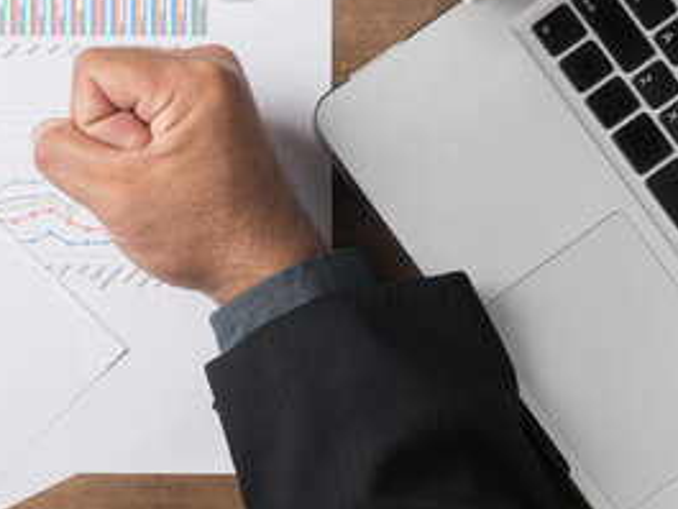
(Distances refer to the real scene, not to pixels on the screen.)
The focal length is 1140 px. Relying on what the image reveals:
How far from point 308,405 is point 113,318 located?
0.15 meters

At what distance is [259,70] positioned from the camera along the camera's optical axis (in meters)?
0.65

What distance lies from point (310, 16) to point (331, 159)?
86 mm

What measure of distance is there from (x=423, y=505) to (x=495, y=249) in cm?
14

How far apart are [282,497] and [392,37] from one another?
273 mm

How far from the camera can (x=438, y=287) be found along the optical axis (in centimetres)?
58

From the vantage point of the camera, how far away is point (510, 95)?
2.01 ft

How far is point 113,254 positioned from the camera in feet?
2.11

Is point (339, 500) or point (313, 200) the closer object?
point (339, 500)

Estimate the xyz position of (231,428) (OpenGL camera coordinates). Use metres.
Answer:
(-0.05, -0.09, -0.57)

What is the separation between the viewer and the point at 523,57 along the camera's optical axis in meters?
0.61

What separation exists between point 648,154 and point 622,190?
2 cm

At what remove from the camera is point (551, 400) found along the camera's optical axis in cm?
61

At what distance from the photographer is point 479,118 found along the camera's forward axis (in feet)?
2.01

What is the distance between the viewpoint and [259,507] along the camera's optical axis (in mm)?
569

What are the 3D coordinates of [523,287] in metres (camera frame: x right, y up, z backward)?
(0.10, -0.02, -0.62)

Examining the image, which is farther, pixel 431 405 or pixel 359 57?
pixel 359 57

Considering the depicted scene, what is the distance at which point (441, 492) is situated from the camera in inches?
21.9

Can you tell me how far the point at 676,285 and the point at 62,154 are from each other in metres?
0.33

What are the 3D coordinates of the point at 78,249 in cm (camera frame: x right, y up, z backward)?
(-15, 0, -64)
